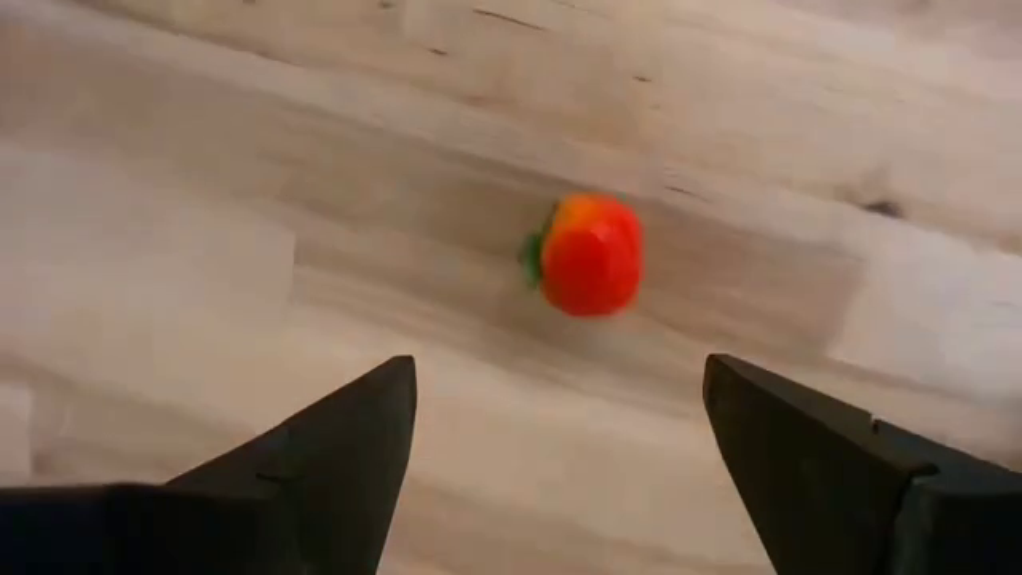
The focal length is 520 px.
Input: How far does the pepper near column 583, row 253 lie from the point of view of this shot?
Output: approximately 5.0 inches
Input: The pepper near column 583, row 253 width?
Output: approximately 1.2 inches
